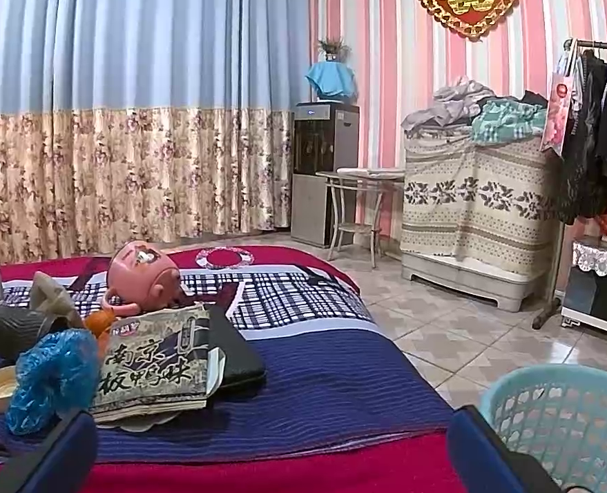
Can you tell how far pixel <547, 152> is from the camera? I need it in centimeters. About 168.7 centimeters
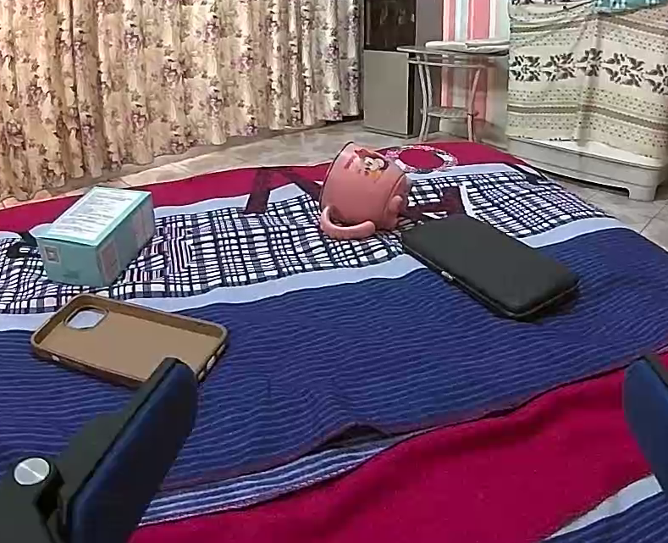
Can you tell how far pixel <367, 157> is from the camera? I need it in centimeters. About 49.6 centimeters
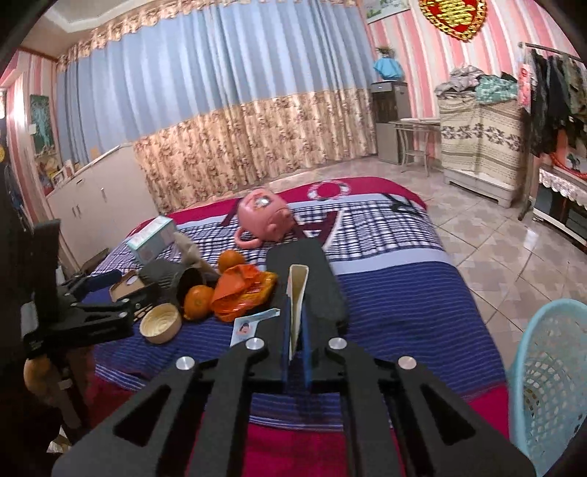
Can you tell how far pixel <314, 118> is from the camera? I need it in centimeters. About 235.5 centimeters
